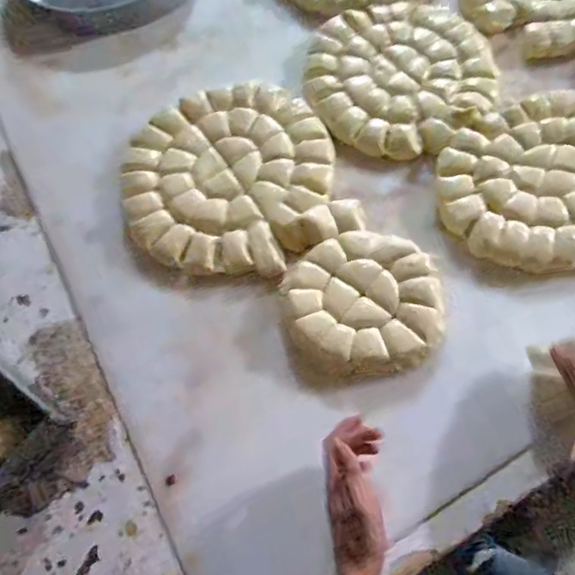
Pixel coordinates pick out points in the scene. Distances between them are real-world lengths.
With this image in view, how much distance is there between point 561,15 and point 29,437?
2.878ft

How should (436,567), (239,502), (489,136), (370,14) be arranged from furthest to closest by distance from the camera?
(370,14), (489,136), (239,502), (436,567)

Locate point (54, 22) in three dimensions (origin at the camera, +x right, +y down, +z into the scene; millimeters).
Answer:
(-365, -425, 848)

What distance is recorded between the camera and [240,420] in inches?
22.01

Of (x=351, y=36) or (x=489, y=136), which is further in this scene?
(x=351, y=36)

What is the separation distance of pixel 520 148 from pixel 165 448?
1.814ft

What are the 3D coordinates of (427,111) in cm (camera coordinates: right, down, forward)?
(18.8, -23.3, 62.5)

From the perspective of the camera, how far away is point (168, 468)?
0.536 meters

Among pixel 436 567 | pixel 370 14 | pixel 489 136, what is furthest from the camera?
pixel 370 14

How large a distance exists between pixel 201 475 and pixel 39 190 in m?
0.446

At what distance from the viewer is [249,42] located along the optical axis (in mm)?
778

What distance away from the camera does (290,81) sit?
69.7cm

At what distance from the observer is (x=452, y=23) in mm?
694

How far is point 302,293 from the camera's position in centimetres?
56.1

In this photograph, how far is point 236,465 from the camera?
0.540 metres

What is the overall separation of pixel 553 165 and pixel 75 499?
68.3 centimetres

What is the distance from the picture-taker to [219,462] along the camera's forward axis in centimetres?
53.8

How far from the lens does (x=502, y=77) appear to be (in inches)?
25.34

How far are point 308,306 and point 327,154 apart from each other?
220 millimetres

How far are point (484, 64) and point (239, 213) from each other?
15.72 inches

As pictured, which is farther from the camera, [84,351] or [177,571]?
[84,351]

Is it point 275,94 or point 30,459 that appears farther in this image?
point 275,94

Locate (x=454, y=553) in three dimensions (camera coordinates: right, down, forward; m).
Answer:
(0.164, 0.260, 0.453)
